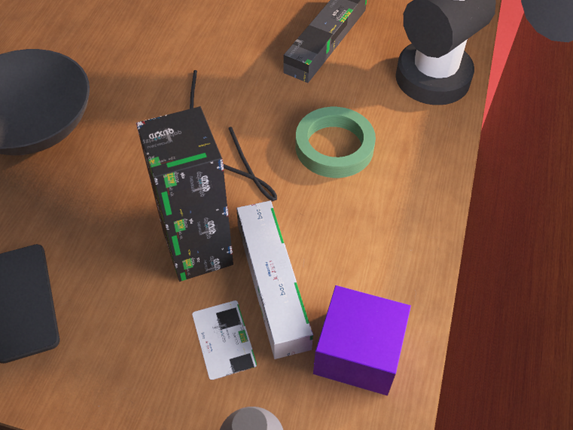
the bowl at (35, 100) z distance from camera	973 mm.
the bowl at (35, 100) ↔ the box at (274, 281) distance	468 mm.
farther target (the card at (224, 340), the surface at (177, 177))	The card at (224, 340).
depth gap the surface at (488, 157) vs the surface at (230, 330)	906 mm.
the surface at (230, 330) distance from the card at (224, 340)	13 mm.
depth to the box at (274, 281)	766 mm.
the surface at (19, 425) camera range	711 mm.
